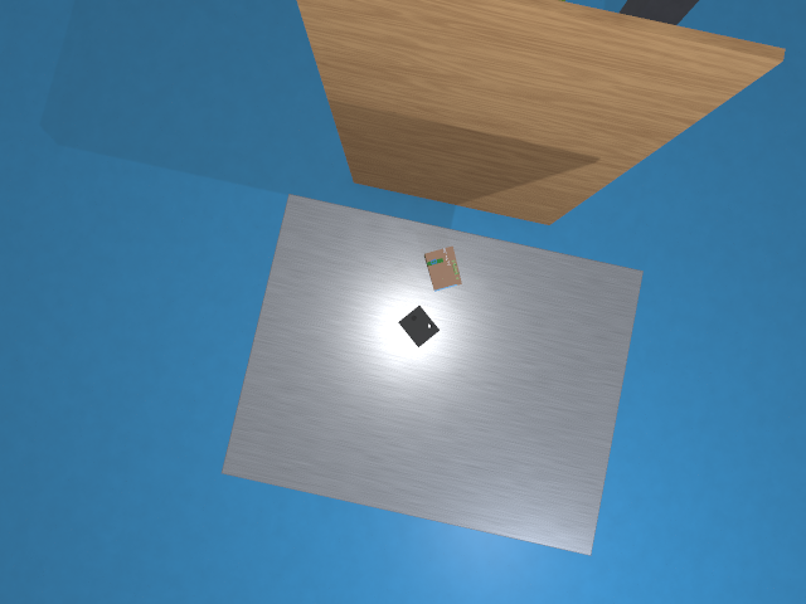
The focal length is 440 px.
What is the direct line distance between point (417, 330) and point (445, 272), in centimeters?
14

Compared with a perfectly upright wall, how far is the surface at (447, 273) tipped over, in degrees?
73

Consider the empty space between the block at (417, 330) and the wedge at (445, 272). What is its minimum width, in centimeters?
4

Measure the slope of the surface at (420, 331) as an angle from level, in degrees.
0

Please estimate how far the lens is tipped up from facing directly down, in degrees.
4

